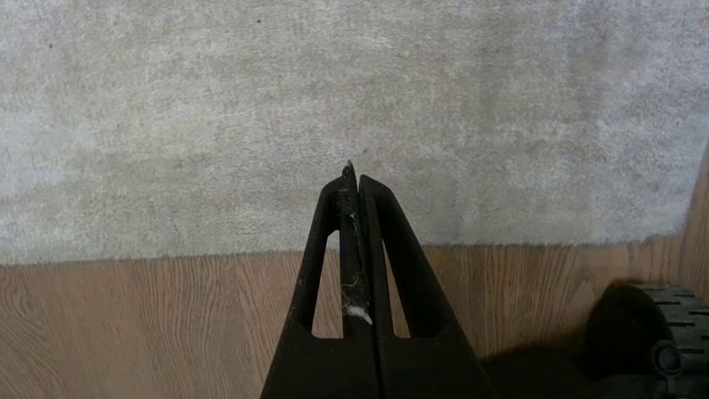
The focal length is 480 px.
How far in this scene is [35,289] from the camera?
0.544 m

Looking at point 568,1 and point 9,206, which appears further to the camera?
point 9,206

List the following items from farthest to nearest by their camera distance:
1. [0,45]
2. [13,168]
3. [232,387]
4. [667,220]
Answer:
[232,387] → [667,220] → [13,168] → [0,45]

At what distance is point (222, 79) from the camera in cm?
44.7

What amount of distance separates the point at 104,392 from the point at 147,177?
0.340 metres

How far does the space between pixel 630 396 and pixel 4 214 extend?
25.31 inches

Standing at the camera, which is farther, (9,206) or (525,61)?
(9,206)

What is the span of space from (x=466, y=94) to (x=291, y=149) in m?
0.178

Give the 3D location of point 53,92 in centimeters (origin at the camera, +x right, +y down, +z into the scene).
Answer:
(-29.9, -10.7, 44.4)

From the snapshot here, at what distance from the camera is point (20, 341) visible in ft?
1.895

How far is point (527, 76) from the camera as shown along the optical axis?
45.9 centimetres

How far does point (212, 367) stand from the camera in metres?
0.593

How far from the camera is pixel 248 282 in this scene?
545 millimetres

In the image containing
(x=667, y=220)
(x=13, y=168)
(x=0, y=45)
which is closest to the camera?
(x=0, y=45)

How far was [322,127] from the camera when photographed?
18.50 inches

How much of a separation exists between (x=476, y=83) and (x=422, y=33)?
7.1 cm

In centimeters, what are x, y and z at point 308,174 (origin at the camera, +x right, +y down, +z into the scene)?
(-5.0, -2.5, 48.8)

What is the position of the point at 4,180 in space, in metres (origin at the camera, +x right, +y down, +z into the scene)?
(-0.383, -0.021, 0.480)

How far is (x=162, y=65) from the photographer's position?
440 mm

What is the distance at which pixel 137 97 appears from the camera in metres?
0.450

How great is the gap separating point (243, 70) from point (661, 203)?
1.444 ft

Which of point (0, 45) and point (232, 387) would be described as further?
point (232, 387)

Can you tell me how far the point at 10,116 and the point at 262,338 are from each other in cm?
37.2
